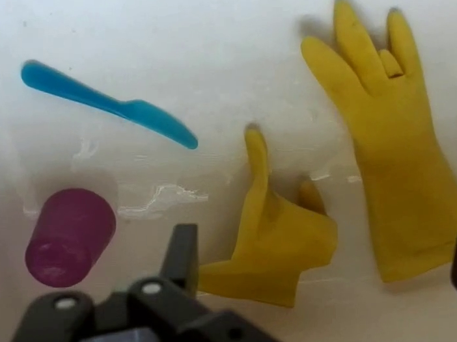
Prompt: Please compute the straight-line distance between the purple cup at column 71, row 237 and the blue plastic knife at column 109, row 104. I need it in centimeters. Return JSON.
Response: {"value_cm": 12.9}

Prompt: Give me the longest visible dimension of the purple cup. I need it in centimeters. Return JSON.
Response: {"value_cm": 10.2}

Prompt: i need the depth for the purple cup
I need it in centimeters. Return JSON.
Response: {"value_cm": 42.2}

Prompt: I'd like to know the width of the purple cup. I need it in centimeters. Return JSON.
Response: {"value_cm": 6.5}

